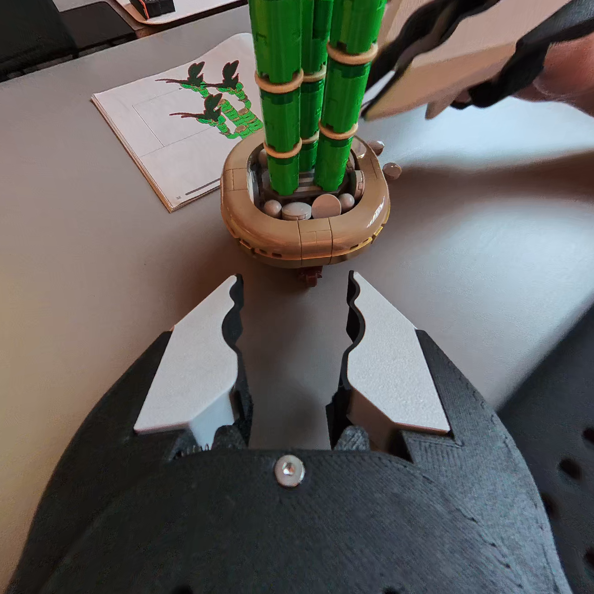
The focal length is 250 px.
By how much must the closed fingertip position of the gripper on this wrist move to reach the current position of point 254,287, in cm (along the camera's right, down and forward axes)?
(-2.9, 0.8, 2.1)

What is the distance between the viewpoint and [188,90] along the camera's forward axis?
255 millimetres

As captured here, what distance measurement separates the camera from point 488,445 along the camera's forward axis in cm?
5.7

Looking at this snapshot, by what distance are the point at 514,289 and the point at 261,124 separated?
9.85 inches

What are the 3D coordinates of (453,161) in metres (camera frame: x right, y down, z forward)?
(0.140, -0.121, 0.222)

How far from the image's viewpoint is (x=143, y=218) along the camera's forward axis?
0.194 m

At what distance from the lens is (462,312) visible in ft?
0.550

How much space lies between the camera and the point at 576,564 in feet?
0.335

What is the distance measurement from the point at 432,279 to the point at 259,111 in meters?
0.221

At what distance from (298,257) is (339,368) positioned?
0.073m

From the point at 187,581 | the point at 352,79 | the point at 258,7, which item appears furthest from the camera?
the point at 352,79

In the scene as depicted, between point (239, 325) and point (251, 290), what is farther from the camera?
point (251, 290)

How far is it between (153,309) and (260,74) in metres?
0.143

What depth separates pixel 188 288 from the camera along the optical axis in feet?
0.564

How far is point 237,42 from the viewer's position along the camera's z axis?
0.904 feet

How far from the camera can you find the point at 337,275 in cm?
17.8

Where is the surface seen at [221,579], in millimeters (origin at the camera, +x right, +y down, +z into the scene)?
(-11, 43, 38)

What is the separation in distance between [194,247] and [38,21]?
317 millimetres

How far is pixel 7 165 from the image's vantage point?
21.2 cm

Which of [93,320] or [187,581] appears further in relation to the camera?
[93,320]

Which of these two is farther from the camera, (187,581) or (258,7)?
(258,7)

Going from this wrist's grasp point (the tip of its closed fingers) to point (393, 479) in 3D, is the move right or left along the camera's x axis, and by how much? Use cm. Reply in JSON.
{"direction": "right", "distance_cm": 1.9}

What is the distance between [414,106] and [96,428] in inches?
7.09

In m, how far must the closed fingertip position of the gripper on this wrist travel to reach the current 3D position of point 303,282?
0.023

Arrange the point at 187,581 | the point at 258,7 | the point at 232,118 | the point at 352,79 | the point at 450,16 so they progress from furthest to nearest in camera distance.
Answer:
the point at 232,118 > the point at 450,16 > the point at 352,79 > the point at 258,7 > the point at 187,581

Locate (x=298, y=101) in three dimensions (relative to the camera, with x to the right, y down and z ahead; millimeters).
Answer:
(0, -73, 93)

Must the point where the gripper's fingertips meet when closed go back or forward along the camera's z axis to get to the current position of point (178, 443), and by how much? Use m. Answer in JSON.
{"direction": "back", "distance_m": 0.094}
